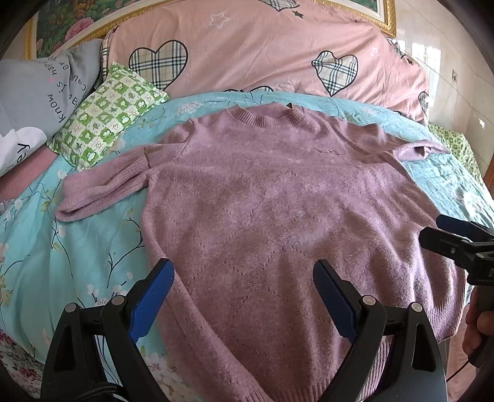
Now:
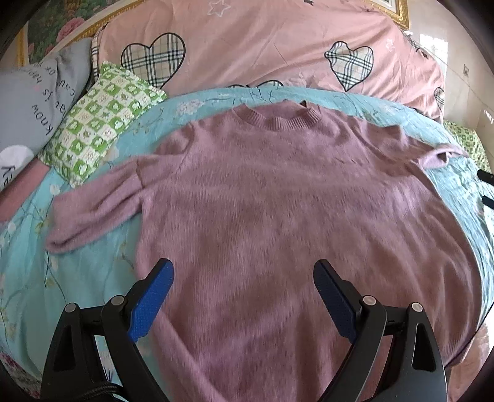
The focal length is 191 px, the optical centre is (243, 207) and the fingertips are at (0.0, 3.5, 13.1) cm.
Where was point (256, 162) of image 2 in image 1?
[245, 150]
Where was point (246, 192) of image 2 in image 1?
[236, 170]
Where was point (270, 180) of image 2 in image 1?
[256, 162]
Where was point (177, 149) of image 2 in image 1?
[179, 139]
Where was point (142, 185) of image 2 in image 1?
[148, 165]
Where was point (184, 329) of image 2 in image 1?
[180, 269]
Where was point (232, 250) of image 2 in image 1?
[223, 210]
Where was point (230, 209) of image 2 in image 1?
[223, 182]
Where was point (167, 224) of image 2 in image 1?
[170, 193]
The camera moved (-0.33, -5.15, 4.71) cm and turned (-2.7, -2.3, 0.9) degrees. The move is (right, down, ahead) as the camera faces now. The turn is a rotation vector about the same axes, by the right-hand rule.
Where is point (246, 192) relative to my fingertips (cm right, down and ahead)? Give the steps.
In image 1: (236, 170)
Lens distortion: small
Corrected for the turn = (236, 170) rotated by (2.7, 2.3, -0.9) degrees = (243, 161)
Parallax in y = 161 − 192 = -31 px
Pixels from centre = 161 − 207 = -46 px
Depth = (focal length × move down − pixels from centre × move ahead) / parallax = (191 × (-5.15) − (-46) × 4.71) / (-31) = (-983.65 − (-216.66)) / (-31) = -766.99 / (-31) = 24.7 cm
Right of the camera = (x − centre x) × depth / focal length = (246 − 243) × 24.7 / 191 = 0.4 cm
Down from the camera = (y − centre y) × depth / focal length = (192 − 207) × 24.7 / 191 = -1.9 cm
From the fingertips = (right, down, depth) − fingertips = (0.4, -1.9, 24.7) − (0.0, 3.5, 13.1) = (0.4, -5.4, 11.6) cm
Between the fingers? no
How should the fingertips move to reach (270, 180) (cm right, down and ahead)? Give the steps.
In image 1: (256, 162)
Lens distortion: small
Corrected for the turn = (256, 162) rotated by (2.7, 2.3, -0.9) degrees = (263, 152)
Parallax in y = 152 − 180 = -28 px
Pixels from centre = 152 − 207 = -55 px
Depth = (focal length × move down − pixels from centre × move ahead) / parallax = (191 × (-5.15) − (-55) × 4.71) / (-28) = (-983.65 − (-259.05)) / (-28) = -724.6 / (-28) = 25.9 cm
Right of the camera = (x − centre x) × depth / focal length = (270 − 243) × 25.9 / 191 = 3.7 cm
Down from the camera = (y − centre y) × depth / focal length = (180 − 207) × 25.9 / 191 = -3.7 cm
From the fingertips = (right, down, depth) − fingertips = (3.7, -3.7, 25.9) − (0.0, 3.5, 13.1) = (3.7, -7.2, 12.8) cm
Between the fingers? no
